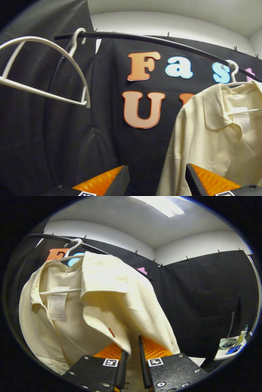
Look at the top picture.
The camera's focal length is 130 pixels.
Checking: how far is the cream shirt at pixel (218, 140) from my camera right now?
26.2 centimetres
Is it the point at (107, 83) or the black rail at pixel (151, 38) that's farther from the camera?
the point at (107, 83)
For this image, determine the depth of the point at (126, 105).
103.7 centimetres
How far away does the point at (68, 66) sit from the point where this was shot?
72.3 centimetres
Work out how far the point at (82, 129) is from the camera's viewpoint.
90.8 centimetres
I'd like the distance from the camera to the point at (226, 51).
93.5 centimetres
